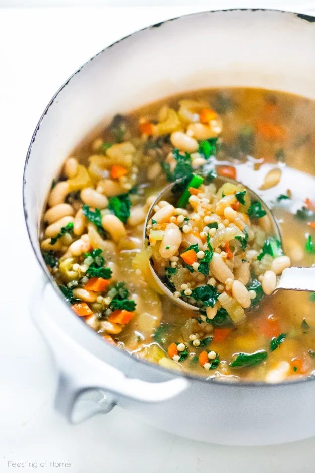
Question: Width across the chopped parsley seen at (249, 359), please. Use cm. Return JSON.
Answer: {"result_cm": 0.7}

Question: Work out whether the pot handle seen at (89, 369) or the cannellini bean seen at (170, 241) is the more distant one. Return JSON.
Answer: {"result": "cannellini bean"}

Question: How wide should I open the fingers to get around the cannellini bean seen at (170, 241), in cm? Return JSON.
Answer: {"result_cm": 1.0}

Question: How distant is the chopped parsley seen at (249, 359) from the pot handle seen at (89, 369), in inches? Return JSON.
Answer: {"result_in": 3.9}

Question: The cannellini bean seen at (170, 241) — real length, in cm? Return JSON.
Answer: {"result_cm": 1.8}

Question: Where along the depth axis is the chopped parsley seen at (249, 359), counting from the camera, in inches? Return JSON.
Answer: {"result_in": 14.7}

